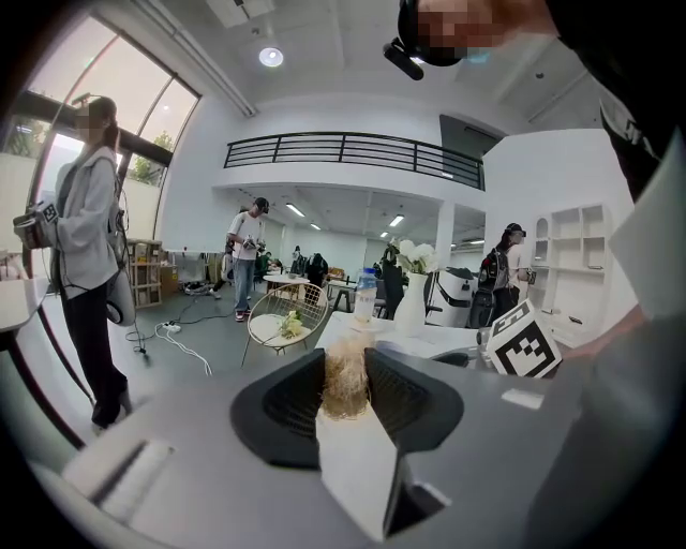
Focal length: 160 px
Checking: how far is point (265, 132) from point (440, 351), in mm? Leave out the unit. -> 5064
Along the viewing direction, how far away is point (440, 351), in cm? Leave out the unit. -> 38.8
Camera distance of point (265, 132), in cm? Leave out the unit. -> 306.6
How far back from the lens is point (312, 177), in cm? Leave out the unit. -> 287.1
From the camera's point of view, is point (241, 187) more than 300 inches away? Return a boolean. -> False
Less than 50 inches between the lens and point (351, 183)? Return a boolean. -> False
